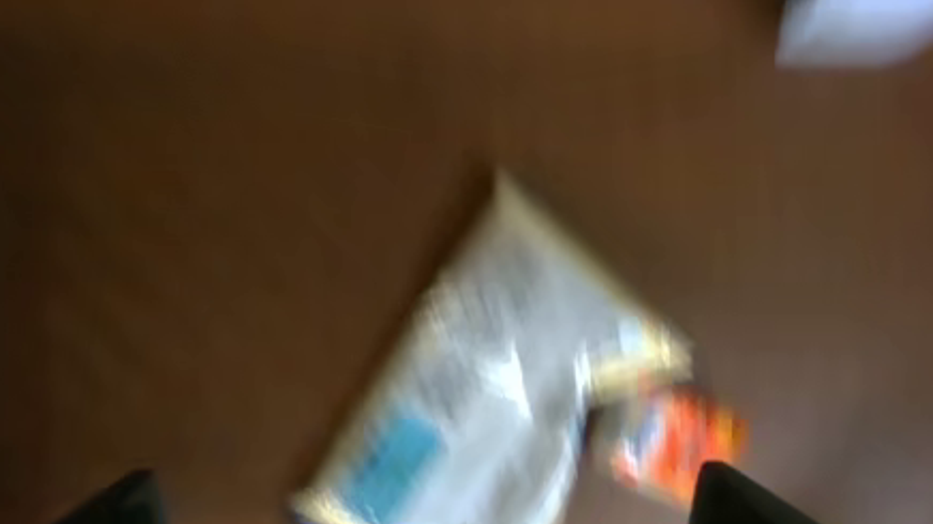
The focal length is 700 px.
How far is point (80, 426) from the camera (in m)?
0.378
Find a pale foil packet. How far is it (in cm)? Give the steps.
Pixel: (444, 482)
Endpoints: (398, 347), (576, 462)
Apparent size = √((576 - 398)² + (462 - 347)²) = 212 px
Physical size ≈ 11.1 cm
Distance = focal length × physical size / apparent size = 700 × 11.1 / 212 = 36.7 cm
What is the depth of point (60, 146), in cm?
37.9
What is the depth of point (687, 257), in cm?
41.3
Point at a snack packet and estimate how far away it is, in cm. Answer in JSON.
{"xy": [662, 430], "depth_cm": 38.1}
